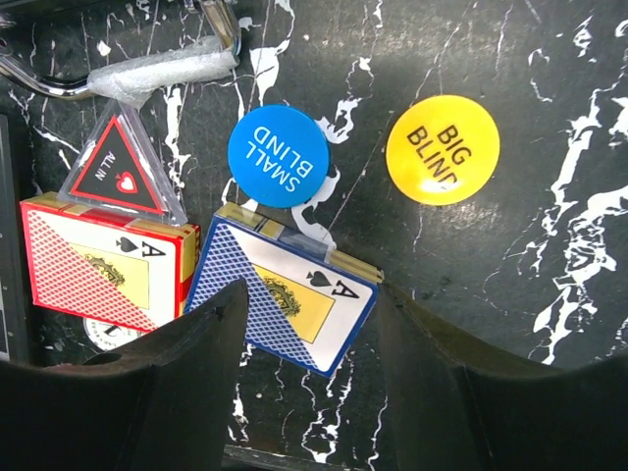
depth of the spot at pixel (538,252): 19 cm
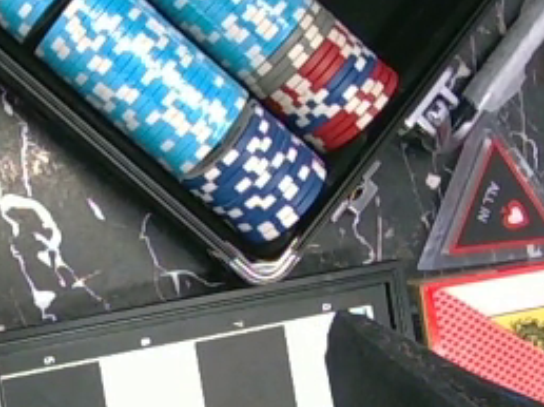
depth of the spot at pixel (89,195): 31 cm
